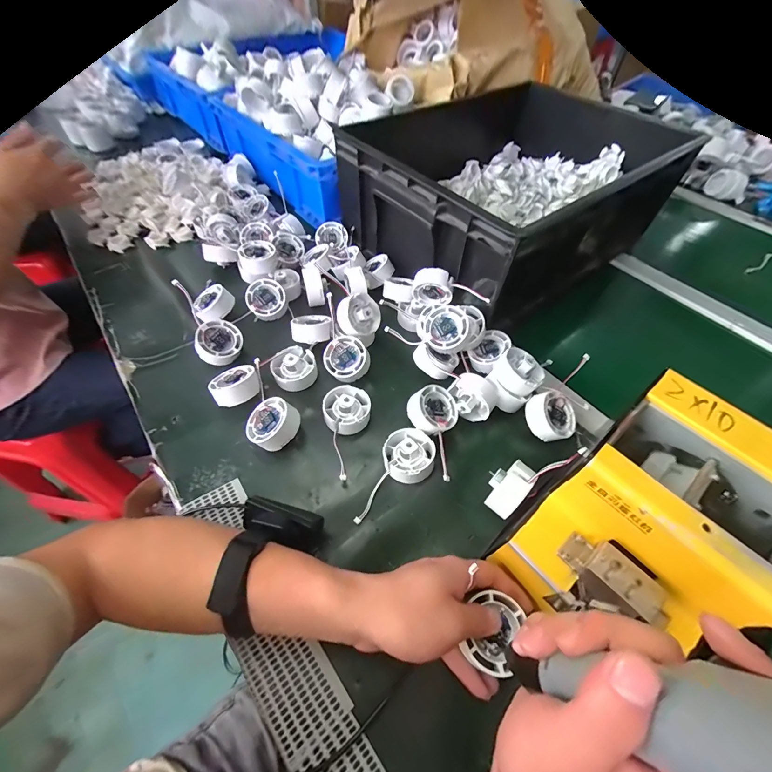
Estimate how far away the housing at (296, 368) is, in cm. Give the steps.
Opposite edges: (270, 368), (317, 368)
Real size ≈ 6.1 cm
Size in pixels = 317 − 270 = 47 px
Focal length ≈ 350 px
Depth = focal length × real size / size in pixels = 350 × 6.1 / 47 = 45.4 cm
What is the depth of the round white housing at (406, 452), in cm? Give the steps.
Opposite edges: (409, 427), (409, 484)
Real size ≈ 6.0 cm
Size in pixels = 484 − 427 = 57 px
Depth = focal length × real size / size in pixels = 350 × 6.0 / 57 = 36.8 cm
